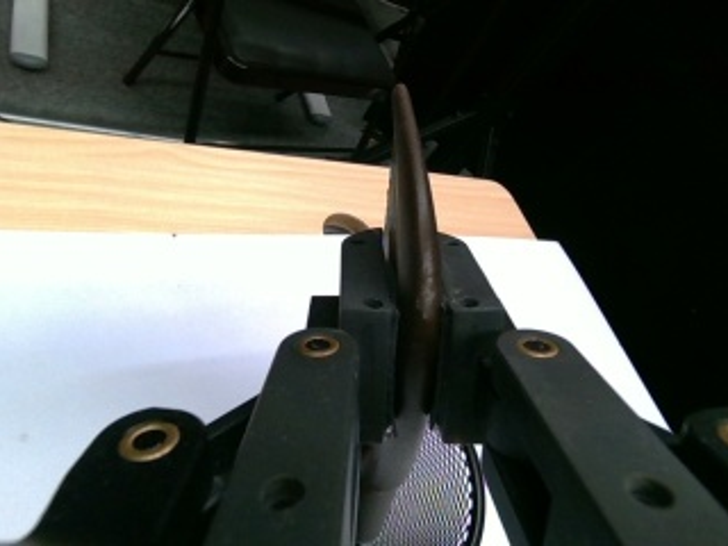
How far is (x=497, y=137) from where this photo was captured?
1390mm

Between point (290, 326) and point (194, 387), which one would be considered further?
point (290, 326)

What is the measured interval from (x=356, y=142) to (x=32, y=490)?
141.7 centimetres

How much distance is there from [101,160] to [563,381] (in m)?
0.35

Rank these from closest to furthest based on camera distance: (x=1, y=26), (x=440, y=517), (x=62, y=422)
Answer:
(x=440, y=517), (x=62, y=422), (x=1, y=26)

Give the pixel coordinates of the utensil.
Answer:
(410, 192)

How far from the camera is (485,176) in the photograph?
1402 millimetres

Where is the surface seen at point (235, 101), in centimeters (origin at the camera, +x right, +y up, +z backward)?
(-35.6, 47.7, -137.2)

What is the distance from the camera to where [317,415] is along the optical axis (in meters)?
0.06

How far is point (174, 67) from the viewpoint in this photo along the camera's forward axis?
1357 mm

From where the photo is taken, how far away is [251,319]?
300 mm

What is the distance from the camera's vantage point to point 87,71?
120.4 cm

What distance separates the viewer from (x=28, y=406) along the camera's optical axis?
22.1cm

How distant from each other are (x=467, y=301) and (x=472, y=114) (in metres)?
1.38

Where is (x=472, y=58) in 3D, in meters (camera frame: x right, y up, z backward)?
(0.272, 0.541, -1.235)

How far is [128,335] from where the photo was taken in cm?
25.9

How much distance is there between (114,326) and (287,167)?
8.30 inches

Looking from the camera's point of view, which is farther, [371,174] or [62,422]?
[371,174]
